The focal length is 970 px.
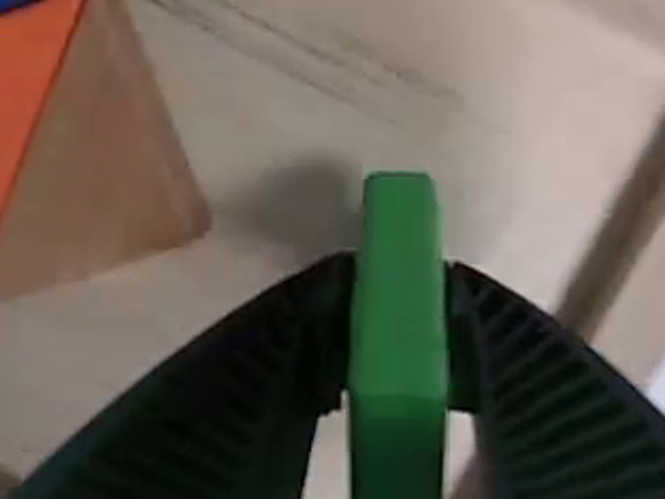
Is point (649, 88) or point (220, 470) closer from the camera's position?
point (220, 470)

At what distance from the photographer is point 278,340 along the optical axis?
0.113 metres

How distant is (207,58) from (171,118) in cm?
1.1

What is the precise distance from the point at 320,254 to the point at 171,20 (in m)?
0.043

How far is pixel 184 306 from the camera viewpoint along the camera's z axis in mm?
160

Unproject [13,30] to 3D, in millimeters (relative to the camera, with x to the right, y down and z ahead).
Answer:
(-47, -32, 143)

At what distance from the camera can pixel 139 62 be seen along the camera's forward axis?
0.474 feet

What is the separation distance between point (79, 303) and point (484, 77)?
0.244 feet

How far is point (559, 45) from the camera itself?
0.451ft

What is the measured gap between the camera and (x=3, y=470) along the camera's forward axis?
176mm

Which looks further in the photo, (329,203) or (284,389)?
(329,203)

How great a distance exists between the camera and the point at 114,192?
151mm

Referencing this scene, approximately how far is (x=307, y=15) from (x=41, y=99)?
1.66 inches

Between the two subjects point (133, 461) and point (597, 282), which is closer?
point (133, 461)

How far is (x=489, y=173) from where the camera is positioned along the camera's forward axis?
0.146m

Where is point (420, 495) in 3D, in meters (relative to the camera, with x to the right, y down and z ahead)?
(0.010, 0.027, 0.110)

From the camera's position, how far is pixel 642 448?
9.4 cm

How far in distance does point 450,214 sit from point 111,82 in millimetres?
55

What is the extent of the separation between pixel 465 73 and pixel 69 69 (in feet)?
0.193

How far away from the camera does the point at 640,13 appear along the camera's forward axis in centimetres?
13.3

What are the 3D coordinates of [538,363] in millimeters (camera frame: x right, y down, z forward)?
(22, 12, 105)
